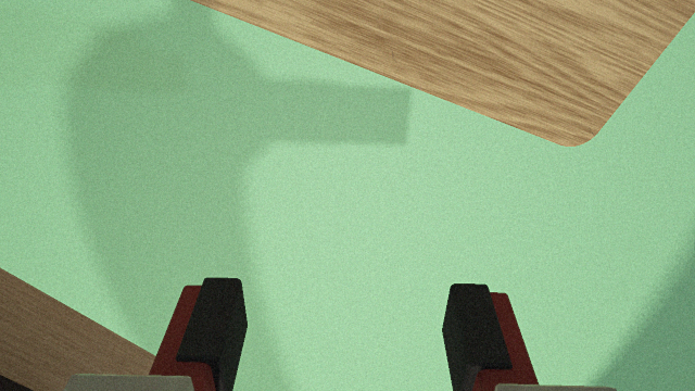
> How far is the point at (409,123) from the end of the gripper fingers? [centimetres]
10.9
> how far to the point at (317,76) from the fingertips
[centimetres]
10.9
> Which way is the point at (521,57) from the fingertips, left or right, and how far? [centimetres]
right 6.7
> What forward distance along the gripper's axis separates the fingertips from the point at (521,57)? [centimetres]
10.3
